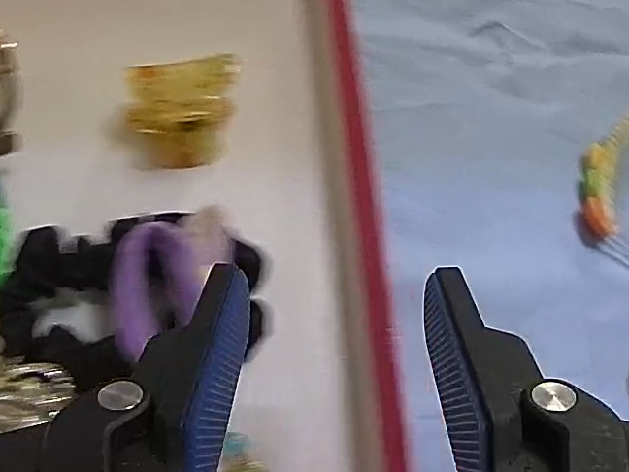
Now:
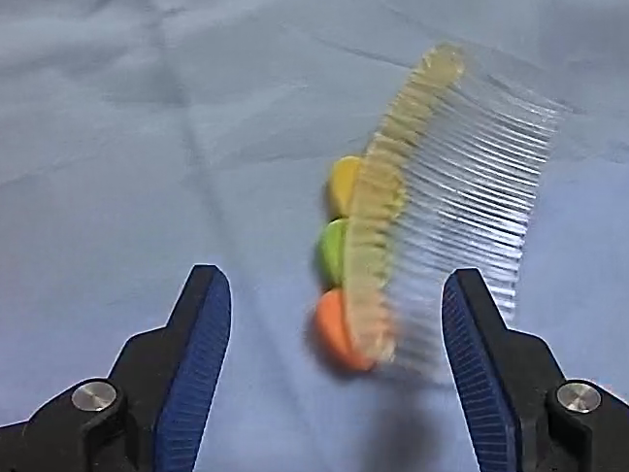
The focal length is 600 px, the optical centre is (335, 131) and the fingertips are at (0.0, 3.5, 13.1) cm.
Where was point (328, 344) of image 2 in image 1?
[593, 220]
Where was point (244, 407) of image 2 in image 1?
[549, 248]
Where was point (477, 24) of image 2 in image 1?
out of view
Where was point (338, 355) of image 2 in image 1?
[598, 227]
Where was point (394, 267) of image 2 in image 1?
[616, 200]
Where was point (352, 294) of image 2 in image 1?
[603, 201]
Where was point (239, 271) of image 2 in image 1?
[546, 180]
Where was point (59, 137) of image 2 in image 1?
[460, 91]
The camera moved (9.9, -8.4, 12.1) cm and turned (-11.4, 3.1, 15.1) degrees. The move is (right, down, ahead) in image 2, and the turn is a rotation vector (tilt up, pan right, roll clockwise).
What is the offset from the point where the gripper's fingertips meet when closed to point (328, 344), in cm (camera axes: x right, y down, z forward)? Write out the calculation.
Same point in image 1: (593, 220)
Lens distortion: large, but it has little effect on this depth
Corrected for the turn = (593, 220) rotated by (11.4, -3.1, -15.1) degrees = (554, 36)
Shift in y = 36 - 344 = -308 px
Pixels from centre = 36 - 131 = -95 px
Depth = (focal length * move down - pixels from centre * move ahead) / shift = (600 * (-8.4) - (-95) * 12.1) / (-308) = (-5040 - (-1149.5)) / (-308) = -3890.5 / (-308) = 12.6 cm
Right of the camera ≈ -0.2 cm
Down from the camera ≈ 4.7 cm
Offset = (right, down, depth) - fingertips = (-0.2, 4.7, 12.6) - (0.0, 3.5, 13.1) = (-0.2, 1.2, -0.5) cm
Would the fingertips close on that exact spot? maybe
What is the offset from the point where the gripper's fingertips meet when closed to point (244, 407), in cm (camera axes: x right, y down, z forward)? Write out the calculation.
Same point in image 1: (549, 248)
Lens distortion: large, but it has little effect on this depth
Corrected for the turn = (549, 248) rotated by (11.4, -3.1, -15.1) degrees = (518, 74)
Shift in y = 74 - 407 = -333 px
Pixels from centre = 74 - 131 = -57 px
Depth = (focal length * move down - pixels from centre * move ahead) / shift = (600 * (-8.4) - (-57) * 12.1) / (-333) = (-5040 - (-689.7)) / (-333) = -4350.3 / (-333) = 13.1 cm
Right of the camera ≈ -2.2 cm
Down from the camera ≈ 6.6 cm
Offset = (right, down, depth) - fingertips = (-2.2, 6.6, 13.1) - (0.0, 3.5, 13.1) = (-2.2, 3.1, 0.0) cm
Would the fingertips close on that exact spot? no
